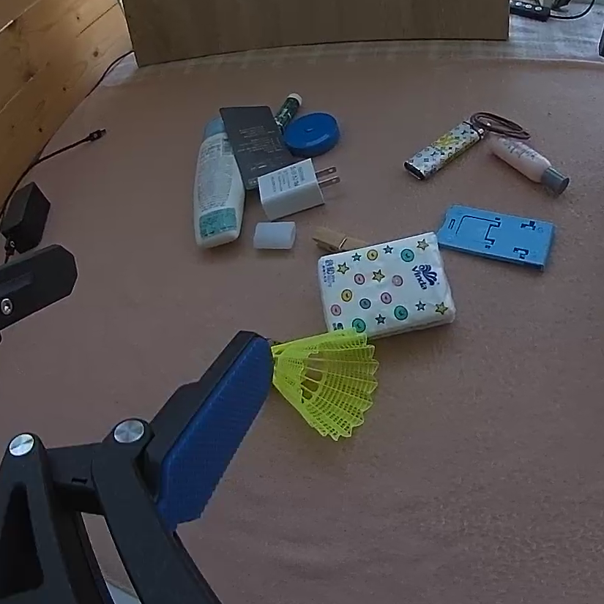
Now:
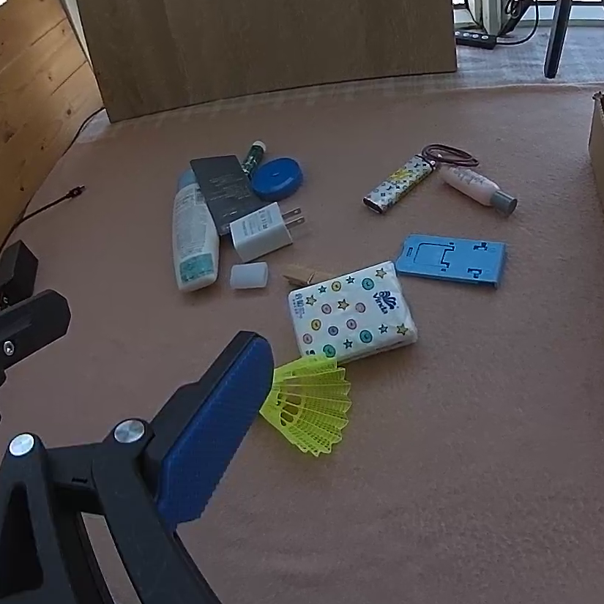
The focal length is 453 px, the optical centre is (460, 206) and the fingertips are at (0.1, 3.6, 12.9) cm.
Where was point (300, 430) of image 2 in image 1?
[318, 410]
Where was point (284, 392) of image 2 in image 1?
[304, 366]
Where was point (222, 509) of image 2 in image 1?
[229, 488]
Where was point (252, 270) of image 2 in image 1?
[278, 230]
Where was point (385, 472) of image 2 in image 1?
[408, 462]
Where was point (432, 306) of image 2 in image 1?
[472, 284]
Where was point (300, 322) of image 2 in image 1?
[329, 291]
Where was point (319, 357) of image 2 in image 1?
[347, 332]
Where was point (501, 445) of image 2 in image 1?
[534, 441]
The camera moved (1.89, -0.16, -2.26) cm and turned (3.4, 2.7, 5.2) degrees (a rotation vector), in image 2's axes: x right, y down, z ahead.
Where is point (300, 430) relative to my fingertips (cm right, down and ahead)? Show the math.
In image 1: (318, 410)
Lens distortion: too large to triangulate
Estimated depth ~ 24.3 cm
Right of the camera ~ -9.9 cm
Down from the camera ~ 13.9 cm
From the fingertips = (right, down, depth) - fingertips = (-9.9, 13.9, 24.3) - (0.1, 3.6, 12.9) = (-10.0, 10.3, 11.4) cm
Would closing now pinch that exact spot? no
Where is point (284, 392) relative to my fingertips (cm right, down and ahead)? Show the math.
In image 1: (304, 366)
Lens distortion: too large to triangulate
Estimated depth ~ 25.1 cm
Right of the camera ~ -11.0 cm
Down from the camera ~ 11.6 cm
From the fingertips = (right, down, depth) - fingertips = (-11.0, 11.6, 25.1) - (0.1, 3.6, 12.9) = (-11.1, 8.0, 12.2) cm
Would closing now pinch that exact spot? no
